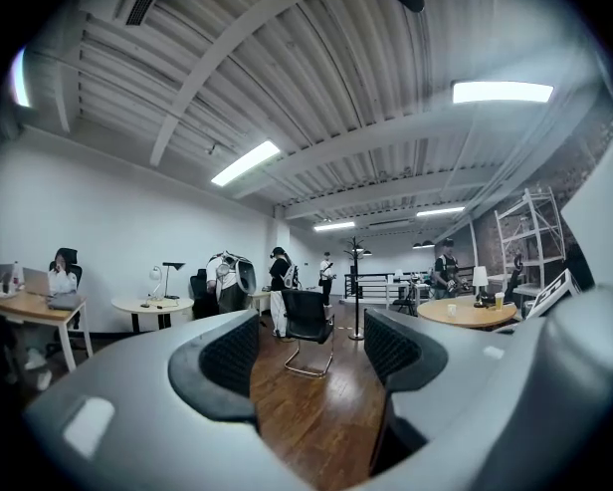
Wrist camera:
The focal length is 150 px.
[INFO] point <303, 354> or point <298, 294> in front: Point <298, 294>
[INFO] camera range to point <247, 187>: 2.66 m
[INFO] point <296, 282> distance to camera: 2.58 m
[INFO] range to point <306, 207>: 3.74 m
[INFO] depth of point <407, 246>: 4.52 m
[INFO] point <246, 183> distance to camera: 2.68 m
[INFO] estimated 3D distance, point <298, 294> to point <247, 187>: 2.23 m
